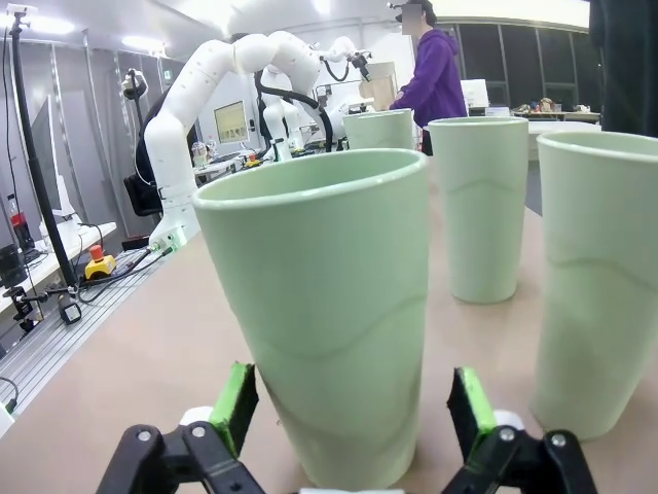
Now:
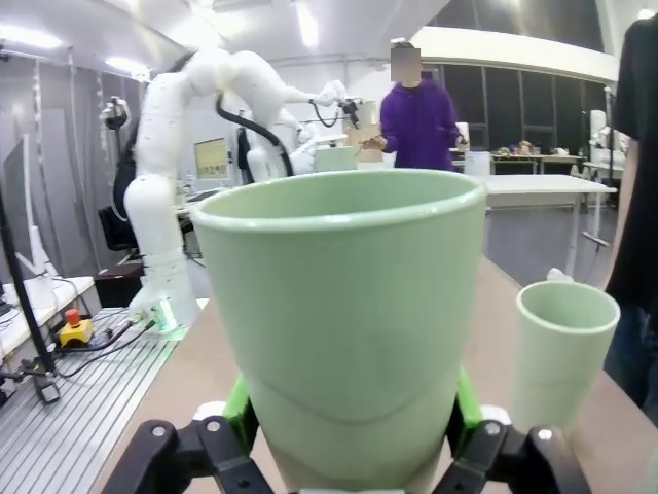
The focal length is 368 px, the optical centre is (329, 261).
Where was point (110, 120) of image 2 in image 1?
[129, 91]
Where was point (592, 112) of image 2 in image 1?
hidden
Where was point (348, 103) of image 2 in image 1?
[356, 57]
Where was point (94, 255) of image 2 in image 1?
[123, 226]
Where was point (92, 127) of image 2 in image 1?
[112, 104]
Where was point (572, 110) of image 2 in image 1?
[591, 67]
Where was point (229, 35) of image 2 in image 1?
[242, 6]
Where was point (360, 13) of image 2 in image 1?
out of view
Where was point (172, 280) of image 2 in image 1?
[186, 209]
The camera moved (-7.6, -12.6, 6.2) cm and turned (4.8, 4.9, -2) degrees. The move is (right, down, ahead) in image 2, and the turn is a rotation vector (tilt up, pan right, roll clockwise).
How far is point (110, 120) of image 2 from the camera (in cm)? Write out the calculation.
In image 1: (129, 91)
Lens distortion: too large to triangulate
Estimated depth ≈ 215.7 cm
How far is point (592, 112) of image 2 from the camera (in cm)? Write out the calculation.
In image 1: hidden, so can't triangulate
Estimated depth ≈ 486.2 cm
